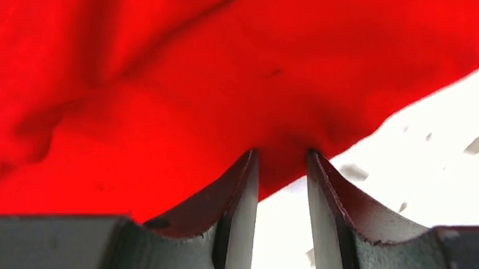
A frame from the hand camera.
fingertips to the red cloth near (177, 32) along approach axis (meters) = 0.020
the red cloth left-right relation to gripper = left
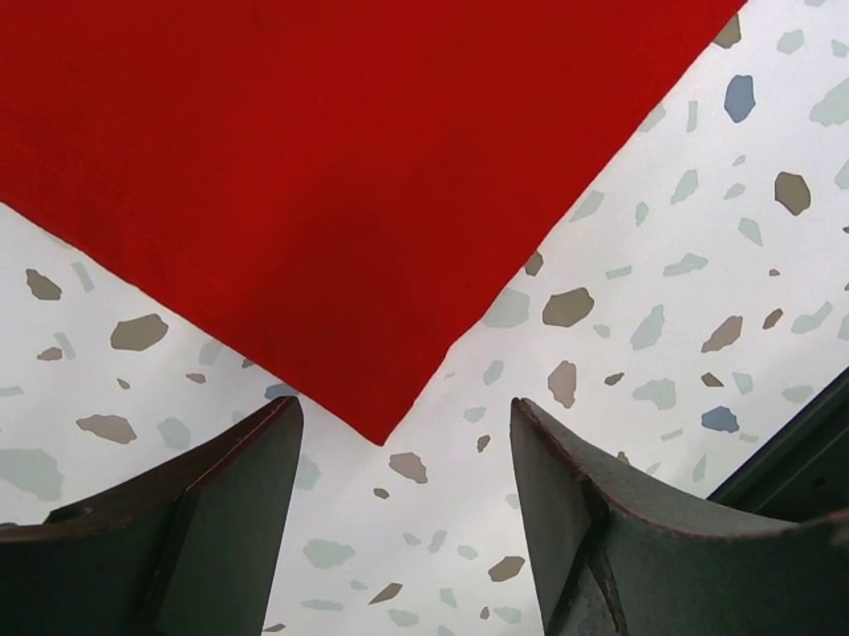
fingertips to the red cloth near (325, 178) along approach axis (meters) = 0.073
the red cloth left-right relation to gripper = left
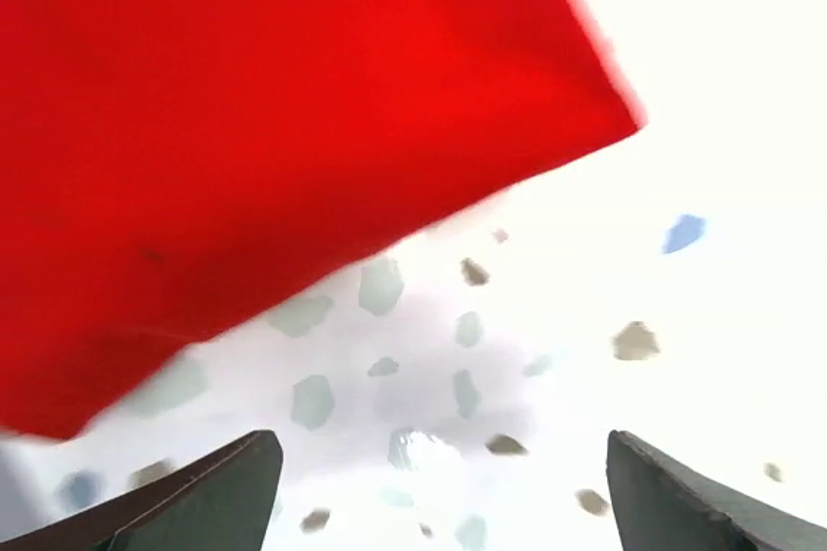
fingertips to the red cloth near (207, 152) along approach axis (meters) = 0.075
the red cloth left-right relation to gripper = left
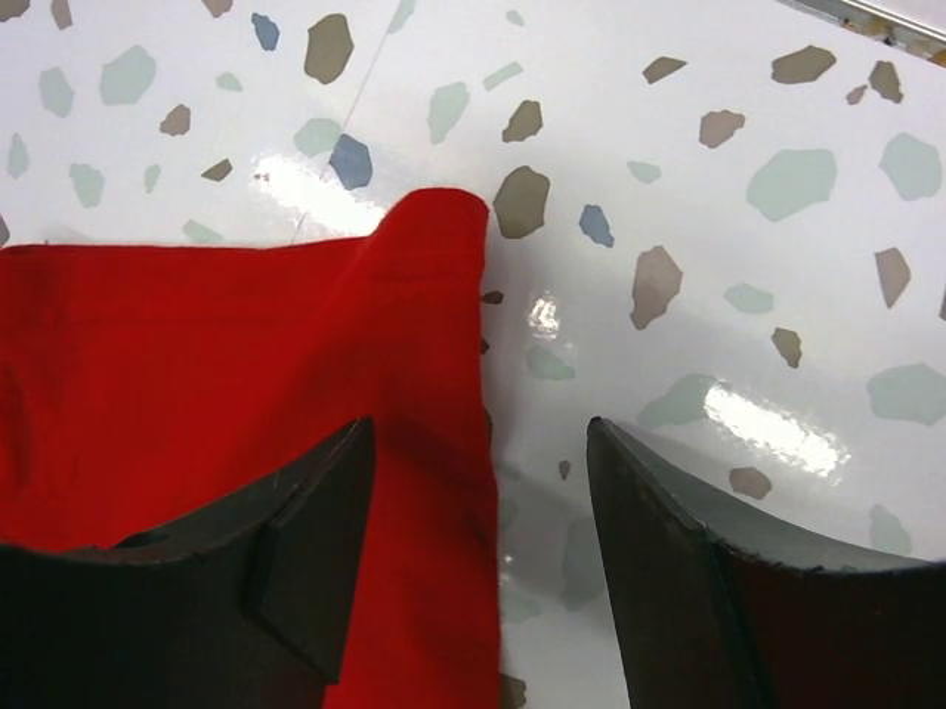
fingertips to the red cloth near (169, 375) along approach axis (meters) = 0.027
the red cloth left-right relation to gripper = left
